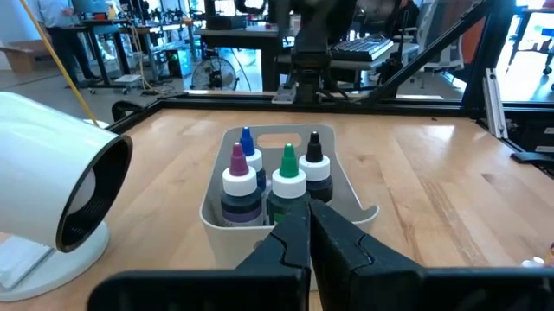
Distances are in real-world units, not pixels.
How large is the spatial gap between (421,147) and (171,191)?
41.9cm

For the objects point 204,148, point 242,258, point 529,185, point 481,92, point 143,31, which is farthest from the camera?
point 143,31

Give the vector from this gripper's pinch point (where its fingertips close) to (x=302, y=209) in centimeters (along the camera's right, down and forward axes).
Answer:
(-0.2, -0.2, -1.5)

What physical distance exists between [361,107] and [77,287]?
594 millimetres

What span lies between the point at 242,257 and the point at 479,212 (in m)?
0.296

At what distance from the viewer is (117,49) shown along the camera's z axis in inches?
157.34

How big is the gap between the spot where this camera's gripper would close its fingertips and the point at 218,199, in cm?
15.9

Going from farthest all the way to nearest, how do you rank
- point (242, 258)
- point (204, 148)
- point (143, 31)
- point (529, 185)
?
point (143, 31), point (204, 148), point (529, 185), point (242, 258)

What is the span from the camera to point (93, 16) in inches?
143.17

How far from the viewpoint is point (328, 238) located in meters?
0.075

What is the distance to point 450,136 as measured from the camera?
531 mm

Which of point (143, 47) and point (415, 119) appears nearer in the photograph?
point (415, 119)

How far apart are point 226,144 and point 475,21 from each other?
1.769 ft

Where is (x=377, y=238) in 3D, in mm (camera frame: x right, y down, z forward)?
(106, 86, 301)

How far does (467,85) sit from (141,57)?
14.390 feet

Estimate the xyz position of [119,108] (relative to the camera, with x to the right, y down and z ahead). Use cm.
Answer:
(-37.3, -11.8, 64.9)

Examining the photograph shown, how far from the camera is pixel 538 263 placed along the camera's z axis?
0.210 meters

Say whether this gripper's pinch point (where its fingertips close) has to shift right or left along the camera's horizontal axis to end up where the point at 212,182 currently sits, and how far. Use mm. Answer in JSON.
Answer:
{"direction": "left", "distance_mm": 71}

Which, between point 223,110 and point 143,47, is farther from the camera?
point 143,47

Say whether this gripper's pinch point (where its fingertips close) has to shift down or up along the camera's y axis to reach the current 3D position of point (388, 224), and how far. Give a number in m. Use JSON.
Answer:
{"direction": "down", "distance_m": 0.056}

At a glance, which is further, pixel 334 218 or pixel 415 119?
pixel 415 119

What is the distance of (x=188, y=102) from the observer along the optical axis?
70.5cm

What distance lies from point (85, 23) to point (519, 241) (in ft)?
14.964

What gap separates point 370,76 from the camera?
2.757 feet

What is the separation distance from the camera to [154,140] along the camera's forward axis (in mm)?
542

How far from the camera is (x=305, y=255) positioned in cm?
6.4

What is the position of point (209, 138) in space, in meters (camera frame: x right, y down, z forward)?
(-0.134, -0.039, 0.545)
